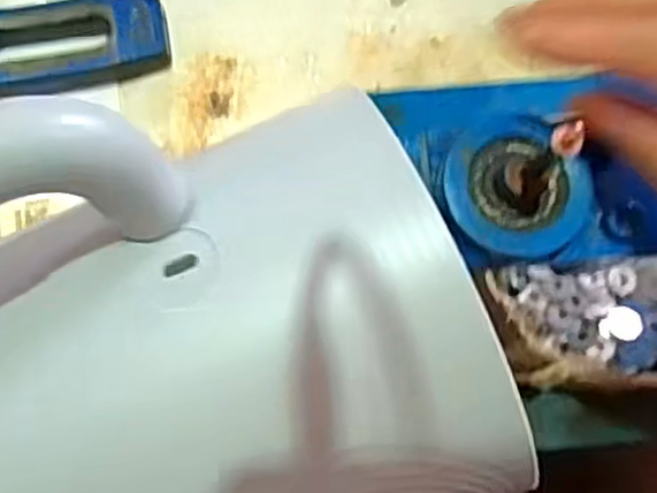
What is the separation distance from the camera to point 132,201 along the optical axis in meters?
0.223

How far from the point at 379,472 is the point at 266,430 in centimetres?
3.7

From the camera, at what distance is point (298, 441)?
0.224m

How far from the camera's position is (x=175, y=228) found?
0.235 meters

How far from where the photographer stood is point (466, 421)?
0.761 feet

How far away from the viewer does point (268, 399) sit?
22.2cm

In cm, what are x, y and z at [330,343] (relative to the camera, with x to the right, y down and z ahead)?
(0.0, 2.6, 22.0)

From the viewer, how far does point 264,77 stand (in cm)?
47.7

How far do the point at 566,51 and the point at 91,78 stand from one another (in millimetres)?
308

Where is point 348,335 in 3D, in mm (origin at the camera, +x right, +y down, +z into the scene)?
(5, 24, 221)

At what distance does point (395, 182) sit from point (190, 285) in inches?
2.58

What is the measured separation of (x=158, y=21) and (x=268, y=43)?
68mm

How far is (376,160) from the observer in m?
0.235

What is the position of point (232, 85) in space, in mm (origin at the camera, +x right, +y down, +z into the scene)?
(-58, -97, 474)

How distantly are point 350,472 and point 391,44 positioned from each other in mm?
312

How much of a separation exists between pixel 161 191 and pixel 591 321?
0.271 metres

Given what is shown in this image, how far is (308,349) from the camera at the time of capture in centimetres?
22.1

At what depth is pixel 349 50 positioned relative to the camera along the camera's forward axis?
1.588 feet
